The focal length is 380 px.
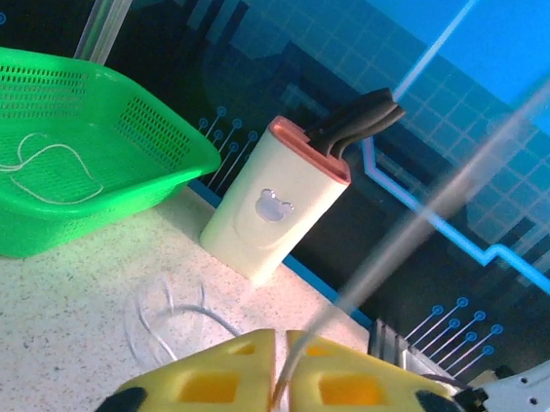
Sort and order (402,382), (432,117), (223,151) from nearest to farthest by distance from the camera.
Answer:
(402,382) → (432,117) → (223,151)

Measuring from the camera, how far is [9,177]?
1.413 ft

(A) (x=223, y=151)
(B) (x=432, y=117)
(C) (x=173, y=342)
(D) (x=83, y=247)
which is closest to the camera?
(C) (x=173, y=342)

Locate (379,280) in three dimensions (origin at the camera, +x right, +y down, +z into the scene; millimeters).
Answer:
(187, 134, 675)

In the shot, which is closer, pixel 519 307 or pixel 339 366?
pixel 339 366

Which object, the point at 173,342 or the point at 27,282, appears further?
the point at 173,342

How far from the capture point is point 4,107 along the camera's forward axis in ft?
1.59

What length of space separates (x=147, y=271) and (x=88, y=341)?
0.12 meters

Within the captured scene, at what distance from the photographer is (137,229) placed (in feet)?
1.65

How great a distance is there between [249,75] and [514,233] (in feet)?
1.65

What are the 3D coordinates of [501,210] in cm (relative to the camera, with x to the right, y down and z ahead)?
(35.5, 0.8, 58.9)

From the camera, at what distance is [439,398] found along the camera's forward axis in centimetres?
6.1

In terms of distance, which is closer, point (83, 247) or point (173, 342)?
point (173, 342)

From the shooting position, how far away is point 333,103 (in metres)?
0.63

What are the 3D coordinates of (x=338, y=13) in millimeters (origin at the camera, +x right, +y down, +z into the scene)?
(99, -299, 590)

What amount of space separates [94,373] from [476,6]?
25.47 inches

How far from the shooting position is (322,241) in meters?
0.69

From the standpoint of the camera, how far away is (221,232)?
1.759ft

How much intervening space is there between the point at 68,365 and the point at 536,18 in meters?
0.69

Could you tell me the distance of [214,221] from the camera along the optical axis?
0.54 meters

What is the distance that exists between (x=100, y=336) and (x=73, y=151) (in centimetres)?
27.5

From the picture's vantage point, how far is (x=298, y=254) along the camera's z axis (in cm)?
70.9

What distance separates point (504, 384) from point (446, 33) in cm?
46.8
